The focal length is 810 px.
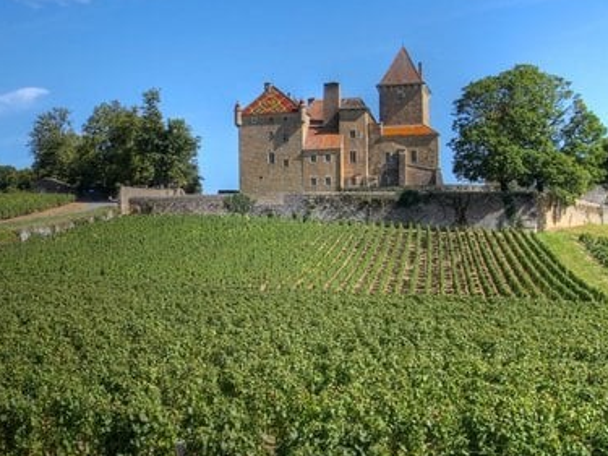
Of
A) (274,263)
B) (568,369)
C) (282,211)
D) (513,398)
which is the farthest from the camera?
(282,211)

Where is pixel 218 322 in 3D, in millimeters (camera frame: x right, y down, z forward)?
(-3135, 3430, 29328)

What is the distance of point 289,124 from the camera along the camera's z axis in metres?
71.1

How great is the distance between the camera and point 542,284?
1725 inches

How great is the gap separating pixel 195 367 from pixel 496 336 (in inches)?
470

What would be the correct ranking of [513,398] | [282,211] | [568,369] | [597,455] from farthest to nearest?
[282,211]
[568,369]
[513,398]
[597,455]

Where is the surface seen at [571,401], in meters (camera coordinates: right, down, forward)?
(5.32, 3.47, 16.50)

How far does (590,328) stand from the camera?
97.8 ft

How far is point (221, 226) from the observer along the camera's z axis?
57.3 m

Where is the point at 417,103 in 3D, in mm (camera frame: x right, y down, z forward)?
(10175, -11244, 74512)

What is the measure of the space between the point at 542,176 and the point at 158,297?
33.2m

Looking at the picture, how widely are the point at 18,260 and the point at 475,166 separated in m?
32.1

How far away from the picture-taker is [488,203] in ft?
198

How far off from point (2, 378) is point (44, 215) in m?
46.5

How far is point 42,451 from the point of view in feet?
45.0

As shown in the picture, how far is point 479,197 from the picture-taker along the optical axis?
6058 centimetres

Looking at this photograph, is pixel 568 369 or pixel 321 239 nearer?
pixel 568 369

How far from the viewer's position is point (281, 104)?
234 feet

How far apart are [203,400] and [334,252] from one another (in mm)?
37005

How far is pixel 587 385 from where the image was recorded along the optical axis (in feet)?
63.3

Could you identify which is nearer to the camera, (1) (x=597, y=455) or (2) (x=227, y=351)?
(1) (x=597, y=455)

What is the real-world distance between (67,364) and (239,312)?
39.8ft
